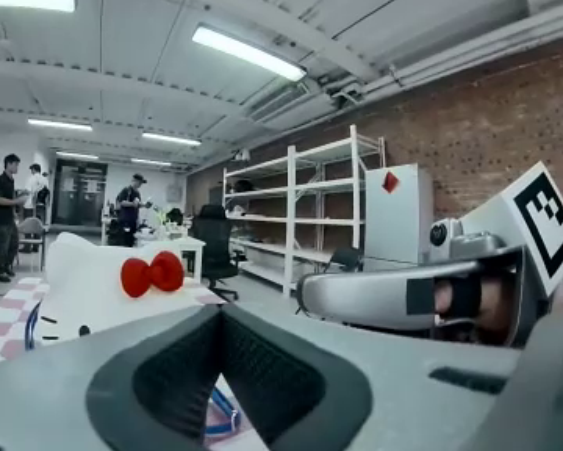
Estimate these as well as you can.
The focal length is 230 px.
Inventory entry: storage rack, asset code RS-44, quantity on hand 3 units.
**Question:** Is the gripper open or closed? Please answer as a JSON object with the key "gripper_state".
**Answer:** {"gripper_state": "closed"}

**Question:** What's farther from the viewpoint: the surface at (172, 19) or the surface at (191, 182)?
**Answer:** surface at (191, 182)

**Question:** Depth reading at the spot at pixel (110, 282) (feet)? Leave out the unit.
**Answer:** 0.9

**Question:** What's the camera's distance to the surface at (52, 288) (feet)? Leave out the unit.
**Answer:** 0.8

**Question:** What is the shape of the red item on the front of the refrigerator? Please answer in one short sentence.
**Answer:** The red item is diamond-shaped.

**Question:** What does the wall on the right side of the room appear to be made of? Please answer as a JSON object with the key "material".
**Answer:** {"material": "brick"}

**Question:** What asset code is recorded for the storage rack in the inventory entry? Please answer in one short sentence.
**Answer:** The recorded asset code is RS-44.

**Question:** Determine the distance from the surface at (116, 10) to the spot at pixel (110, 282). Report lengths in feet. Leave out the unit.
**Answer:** 8.8

